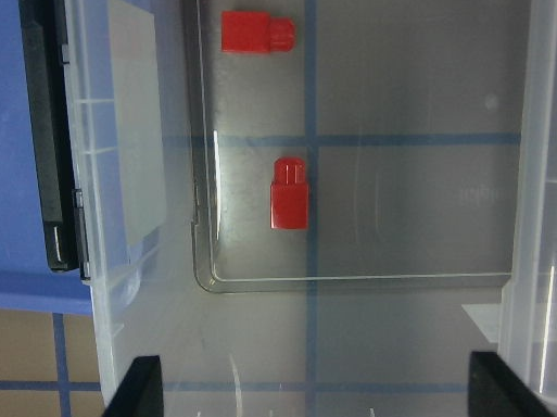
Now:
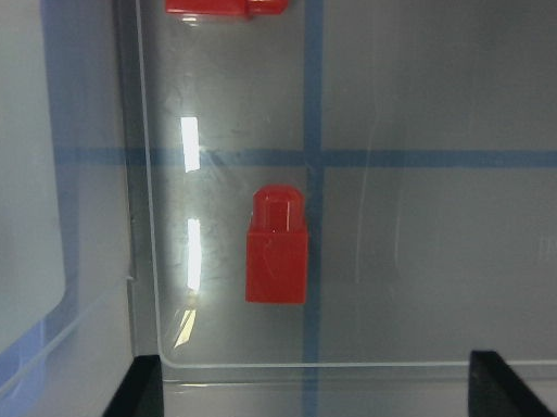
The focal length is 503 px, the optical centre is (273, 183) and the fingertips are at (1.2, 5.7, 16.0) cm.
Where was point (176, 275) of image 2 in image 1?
[223, 218]
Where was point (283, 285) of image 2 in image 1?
[294, 216]
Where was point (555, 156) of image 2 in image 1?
[466, 137]
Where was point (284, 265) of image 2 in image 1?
[294, 204]
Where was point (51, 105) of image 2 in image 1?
[160, 109]
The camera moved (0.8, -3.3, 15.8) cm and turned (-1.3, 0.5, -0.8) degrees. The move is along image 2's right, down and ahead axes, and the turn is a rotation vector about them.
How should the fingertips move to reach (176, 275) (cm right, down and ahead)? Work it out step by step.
Same point in image 1: (223, 218)
Lens distortion: small
With the camera's turn undone = (223, 218) rotated by (1.3, -0.5, 0.8) degrees = (218, 206)
Disparity in y = 206 - 275 = -69 px
Pixels from centre = 206 - 183 = 23 px
Depth = (focal length * move down - pixels from centre * move ahead) / disparity = (503 * (-3.3) - 23 * 15.8) / (-69) = (-1659.9 - 363.4) / (-69) = -2023.3 / (-69) = 29.3 cm
Right of the camera = (x - centre x) * depth / focal length = (176 - 273) * 29.3 / 503 = -5.7 cm
Down from the camera = (y - centre y) * depth / focal length = (275 - 183) * 29.3 / 503 = 5.4 cm
From the fingertips = (right, down, depth) - fingertips = (-5.7, 5.4, 29.3) - (1.2, 5.7, 16.0) = (-6.9, -0.3, 13.3) cm
Would the fingertips close on that exact spot? no
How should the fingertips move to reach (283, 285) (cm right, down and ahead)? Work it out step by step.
Same point in image 1: (294, 216)
Lens distortion: small
With the camera's turn undone = (294, 216) rotated by (1.3, -0.5, 0.8) degrees = (289, 205)
Disparity in y = 205 - 285 = -80 px
Pixels from centre = 205 - 183 = 22 px
Depth = (focal length * move down - pixels from centre * move ahead) / disparity = (503 * (-3.3) - 22 * 15.8) / (-80) = (-1659.9 - 347.6) / (-80) = -2007.5 / (-80) = 25.1 cm
Right of the camera = (x - centre x) * depth / focal length = (283 - 273) * 25.1 / 503 = 0.5 cm
Down from the camera = (y - centre y) * depth / focal length = (285 - 183) * 25.1 / 503 = 5.1 cm
From the fingertips = (right, down, depth) - fingertips = (0.5, 5.1, 25.1) - (1.2, 5.7, 16.0) = (-0.7, -0.6, 9.1) cm
Would the fingertips close on that exact spot? no
